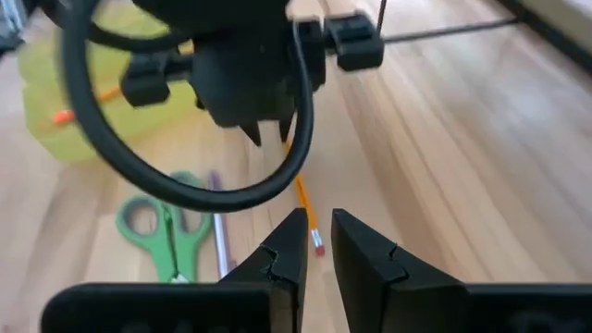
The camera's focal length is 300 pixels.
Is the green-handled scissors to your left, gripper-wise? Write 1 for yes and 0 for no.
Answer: 1
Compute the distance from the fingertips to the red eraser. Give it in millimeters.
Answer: 125 millimetres, roughly.
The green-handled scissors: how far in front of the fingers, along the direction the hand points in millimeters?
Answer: Still 103 millimetres.
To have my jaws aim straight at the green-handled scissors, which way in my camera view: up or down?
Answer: It has to go down to point at the green-handled scissors.
